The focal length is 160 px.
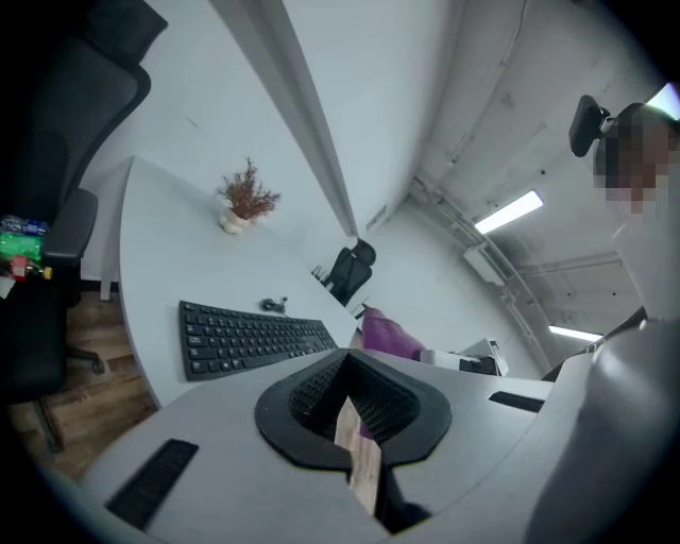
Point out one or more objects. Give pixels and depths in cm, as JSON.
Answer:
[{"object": "small potted plant", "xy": [243, 200], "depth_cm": 51.8}]

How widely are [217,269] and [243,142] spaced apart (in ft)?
2.29

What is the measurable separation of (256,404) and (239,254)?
57.1cm

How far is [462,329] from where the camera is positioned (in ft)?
9.80

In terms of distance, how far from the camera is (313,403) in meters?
0.07

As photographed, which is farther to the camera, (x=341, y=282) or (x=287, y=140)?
(x=341, y=282)

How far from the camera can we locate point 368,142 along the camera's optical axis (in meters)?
1.06

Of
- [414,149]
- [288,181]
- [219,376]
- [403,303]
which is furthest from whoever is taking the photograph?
[403,303]

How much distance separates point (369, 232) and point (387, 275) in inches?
39.41

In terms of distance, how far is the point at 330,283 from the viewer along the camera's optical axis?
5.266 feet

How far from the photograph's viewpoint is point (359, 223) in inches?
93.36

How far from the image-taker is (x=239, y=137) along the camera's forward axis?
553 millimetres

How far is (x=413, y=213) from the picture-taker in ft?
10.86

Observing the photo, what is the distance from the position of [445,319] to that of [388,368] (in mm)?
3834

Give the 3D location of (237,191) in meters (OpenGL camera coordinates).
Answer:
(-0.394, 0.294, -0.494)

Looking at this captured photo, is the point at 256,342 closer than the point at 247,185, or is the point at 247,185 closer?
the point at 256,342

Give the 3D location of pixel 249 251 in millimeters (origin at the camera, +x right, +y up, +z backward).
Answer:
(-377, 80, -581)

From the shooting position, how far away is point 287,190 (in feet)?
3.51
